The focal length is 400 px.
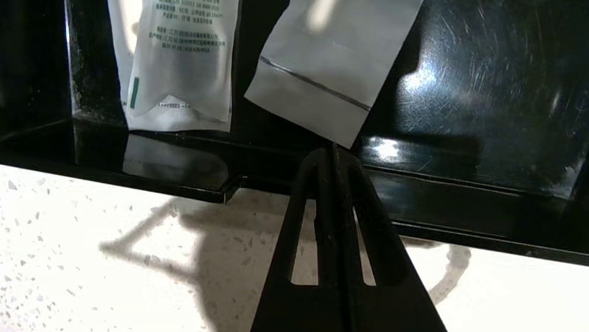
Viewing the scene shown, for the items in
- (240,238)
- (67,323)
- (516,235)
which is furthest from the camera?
(67,323)

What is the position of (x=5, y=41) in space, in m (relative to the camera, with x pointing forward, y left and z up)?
(0.124, 0.090, 0.039)

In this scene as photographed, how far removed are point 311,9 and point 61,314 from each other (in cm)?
20.0

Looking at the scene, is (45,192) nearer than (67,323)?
Yes

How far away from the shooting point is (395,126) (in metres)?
0.146

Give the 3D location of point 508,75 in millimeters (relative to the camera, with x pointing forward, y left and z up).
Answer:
(134, -73, 31)

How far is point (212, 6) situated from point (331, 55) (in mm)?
41

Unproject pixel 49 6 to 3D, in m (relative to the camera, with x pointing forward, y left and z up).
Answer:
(0.138, 0.084, 0.055)

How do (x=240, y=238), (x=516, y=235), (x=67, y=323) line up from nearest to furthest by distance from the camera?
(x=516, y=235), (x=240, y=238), (x=67, y=323)

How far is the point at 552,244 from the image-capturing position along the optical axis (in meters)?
0.114

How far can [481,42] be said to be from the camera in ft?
0.431

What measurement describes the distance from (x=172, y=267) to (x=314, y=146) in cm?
9.5

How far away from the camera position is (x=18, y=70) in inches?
5.09

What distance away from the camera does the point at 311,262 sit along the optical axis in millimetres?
178

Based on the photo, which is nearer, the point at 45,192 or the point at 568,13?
the point at 568,13

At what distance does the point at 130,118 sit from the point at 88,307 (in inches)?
4.61

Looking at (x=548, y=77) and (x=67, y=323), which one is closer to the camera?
(x=548, y=77)

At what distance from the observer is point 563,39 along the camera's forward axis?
128 millimetres

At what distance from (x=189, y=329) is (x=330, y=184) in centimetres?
13.4

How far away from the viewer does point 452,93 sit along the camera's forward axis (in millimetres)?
139

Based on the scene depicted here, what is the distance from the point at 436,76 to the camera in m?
0.137

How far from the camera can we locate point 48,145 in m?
0.130

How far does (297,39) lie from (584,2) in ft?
0.296
